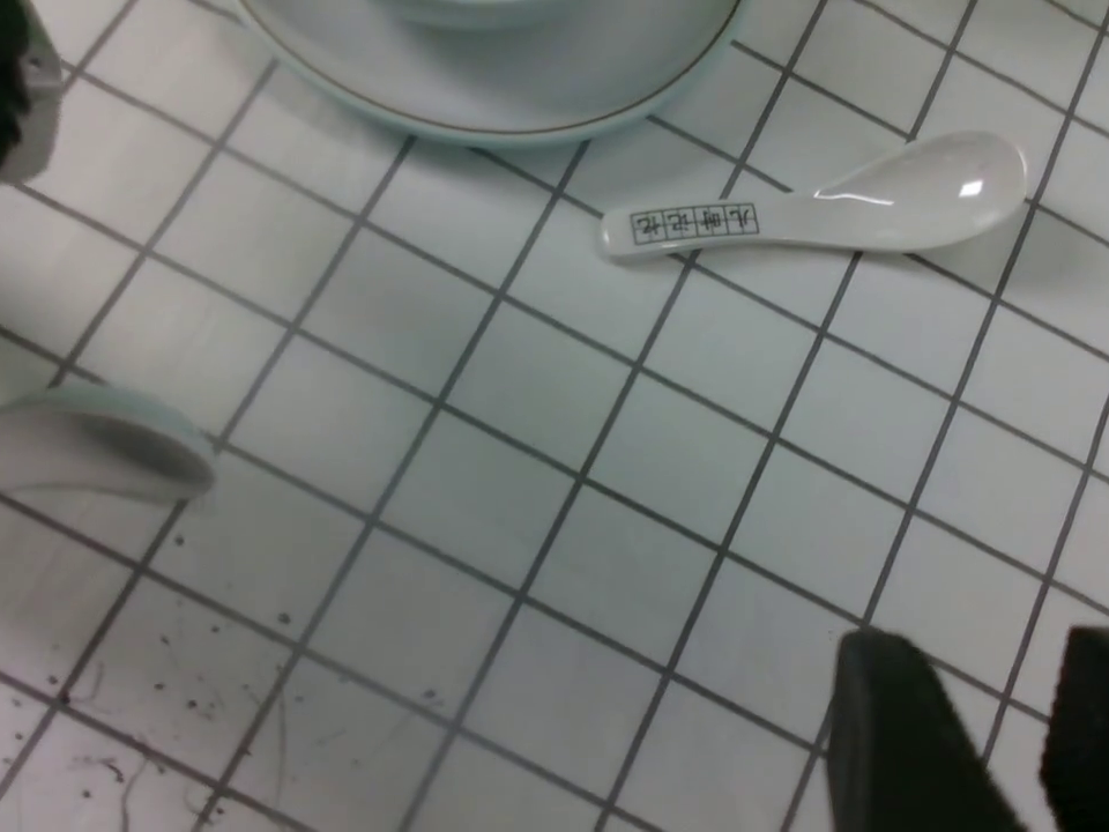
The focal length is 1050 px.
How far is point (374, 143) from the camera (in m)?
0.33
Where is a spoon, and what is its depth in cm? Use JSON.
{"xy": [939, 192], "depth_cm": 33.7}
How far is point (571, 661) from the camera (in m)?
0.30
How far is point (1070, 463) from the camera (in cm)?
34.2
